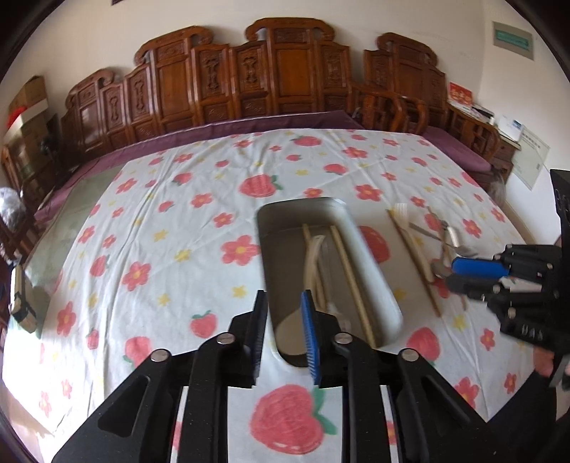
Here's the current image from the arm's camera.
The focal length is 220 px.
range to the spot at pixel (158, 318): 23.5 cm
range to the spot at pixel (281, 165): 46.6 cm
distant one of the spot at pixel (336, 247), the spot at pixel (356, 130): the spot at pixel (356, 130)
